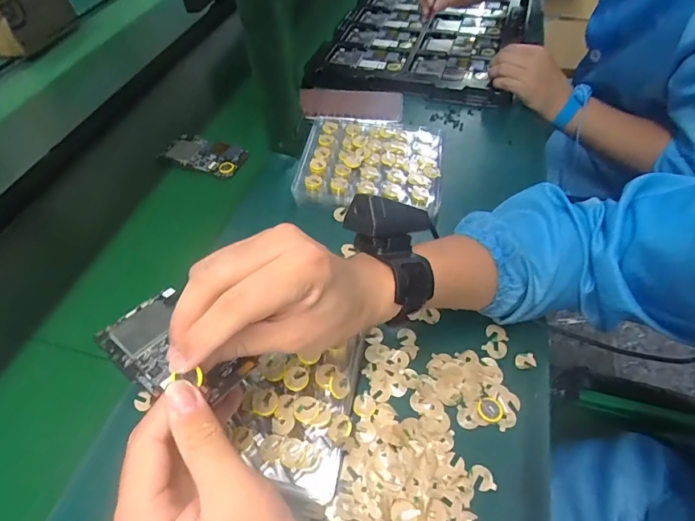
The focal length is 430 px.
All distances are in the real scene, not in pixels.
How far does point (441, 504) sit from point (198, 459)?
200 mm

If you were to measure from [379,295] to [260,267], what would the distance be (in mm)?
103

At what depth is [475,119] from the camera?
630 mm

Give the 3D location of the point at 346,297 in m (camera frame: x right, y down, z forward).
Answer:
(-0.001, 0.023, 0.265)

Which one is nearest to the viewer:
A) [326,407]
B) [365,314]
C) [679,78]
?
[365,314]

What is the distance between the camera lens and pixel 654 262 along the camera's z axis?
1.068ft

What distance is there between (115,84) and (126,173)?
194 millimetres

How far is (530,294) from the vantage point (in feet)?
1.19

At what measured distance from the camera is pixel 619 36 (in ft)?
1.98

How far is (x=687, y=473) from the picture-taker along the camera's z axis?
0.41 metres

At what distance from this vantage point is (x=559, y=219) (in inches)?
15.16

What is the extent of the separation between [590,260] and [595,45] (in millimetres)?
483

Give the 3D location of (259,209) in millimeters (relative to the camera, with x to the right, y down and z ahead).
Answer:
(-120, -70, 574)

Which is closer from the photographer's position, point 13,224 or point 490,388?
point 490,388

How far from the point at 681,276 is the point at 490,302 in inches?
5.12

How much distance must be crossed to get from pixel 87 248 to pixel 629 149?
1.11 metres

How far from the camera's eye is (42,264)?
37.78 inches

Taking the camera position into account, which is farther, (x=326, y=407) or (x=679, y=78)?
(x=679, y=78)

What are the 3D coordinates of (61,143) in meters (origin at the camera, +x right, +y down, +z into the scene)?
(-0.635, -0.259, 0.912)

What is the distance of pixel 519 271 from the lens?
35.6 cm

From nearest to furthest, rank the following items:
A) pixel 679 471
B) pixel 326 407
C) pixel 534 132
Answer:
pixel 326 407 → pixel 679 471 → pixel 534 132

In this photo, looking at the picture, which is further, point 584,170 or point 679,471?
point 584,170

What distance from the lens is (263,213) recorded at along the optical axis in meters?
0.58
